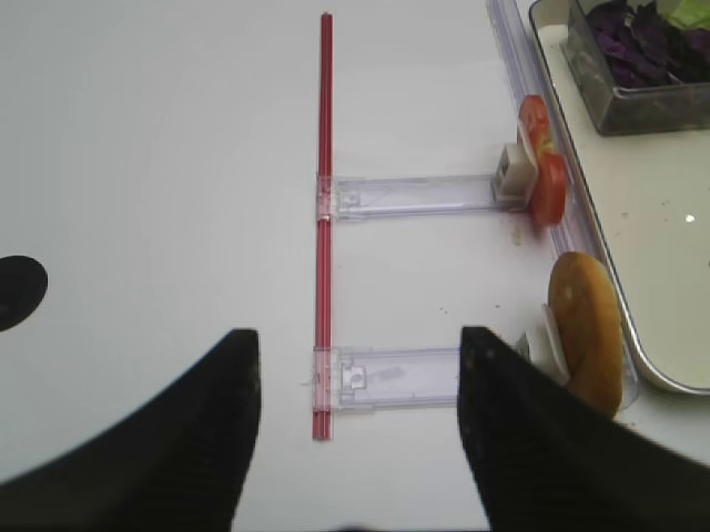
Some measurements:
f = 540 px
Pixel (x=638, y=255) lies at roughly 374 mm from the camera.
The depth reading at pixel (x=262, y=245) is 391 mm.
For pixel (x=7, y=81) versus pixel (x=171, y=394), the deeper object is pixel (x=7, y=81).
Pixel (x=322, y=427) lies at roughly 320 mm from the camera.
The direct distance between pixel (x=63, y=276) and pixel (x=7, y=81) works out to 235 mm.
